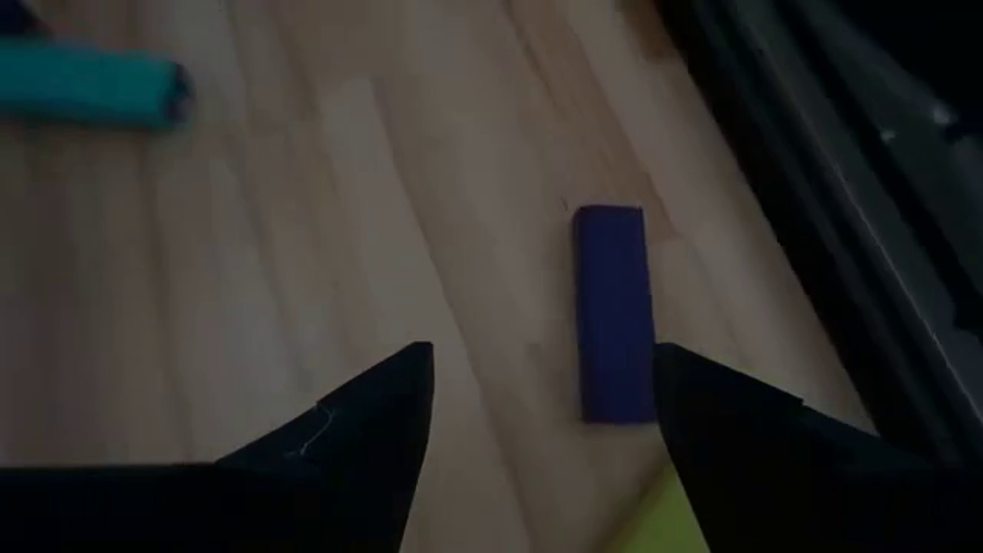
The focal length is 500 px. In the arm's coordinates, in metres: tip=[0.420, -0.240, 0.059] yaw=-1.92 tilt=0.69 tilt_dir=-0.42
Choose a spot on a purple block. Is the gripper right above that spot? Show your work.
Purple block: at (616, 312)
Where the gripper would land: (513, 396)
Error right in the picture ≈ 0.033 m
Error up in the picture ≈ 0.026 m
Picture right, in the arm's axes = (cos(yaw), sin(yaw)) = (cos(-1.92), sin(-1.92)) = (-0.342, -0.940)
Picture up, in the arm's axes = (-sin(yaw), cos(yaw)) = (0.940, -0.342)
Move = error right × picture right + error up × picture up = 0.033 × (-0.342, -0.940) + 0.026 × (0.940, -0.342) = (0.013, -0.040) m
Goal = tip + move = (0.420, -0.240) + (0.013, -0.040) = (0.433, -0.280) m
Distance to move = √(0.013² + (-0.040)²) = 0.042 m
Lined up (within 0.02 m)? 0.042 ≥ 0.02, so no
